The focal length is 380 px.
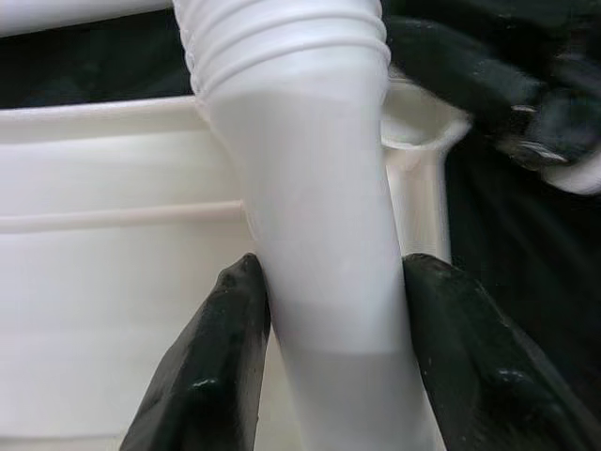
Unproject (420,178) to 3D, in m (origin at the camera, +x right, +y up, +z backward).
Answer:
(0.058, 0.024, -0.185)

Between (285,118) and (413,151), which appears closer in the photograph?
(285,118)

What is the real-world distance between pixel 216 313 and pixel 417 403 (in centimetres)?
5.3

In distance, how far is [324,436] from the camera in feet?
0.29

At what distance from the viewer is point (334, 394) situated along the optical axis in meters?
0.09

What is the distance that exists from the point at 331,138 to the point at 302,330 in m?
0.04

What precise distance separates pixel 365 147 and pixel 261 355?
0.05 meters

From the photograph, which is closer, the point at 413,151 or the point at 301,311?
the point at 301,311

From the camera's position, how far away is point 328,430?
0.290ft

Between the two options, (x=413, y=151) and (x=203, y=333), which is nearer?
(x=203, y=333)

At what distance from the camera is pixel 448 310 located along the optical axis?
0.07 m

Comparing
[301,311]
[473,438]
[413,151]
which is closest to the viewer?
[473,438]

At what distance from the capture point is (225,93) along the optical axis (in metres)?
0.07

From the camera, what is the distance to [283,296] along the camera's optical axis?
3.39 inches

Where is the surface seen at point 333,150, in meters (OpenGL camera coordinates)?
(0.006, 0.016, -0.076)

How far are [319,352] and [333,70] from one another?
0.06m

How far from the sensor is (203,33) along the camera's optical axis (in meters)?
0.07

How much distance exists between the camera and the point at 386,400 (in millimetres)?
85

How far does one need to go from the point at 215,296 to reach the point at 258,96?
0.132ft

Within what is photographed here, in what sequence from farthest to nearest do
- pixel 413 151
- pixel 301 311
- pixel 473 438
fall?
pixel 413 151 → pixel 301 311 → pixel 473 438

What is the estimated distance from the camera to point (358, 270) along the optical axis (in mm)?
81

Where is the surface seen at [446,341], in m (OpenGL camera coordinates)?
(0.026, -0.020, -0.068)

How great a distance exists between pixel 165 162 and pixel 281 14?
134 mm
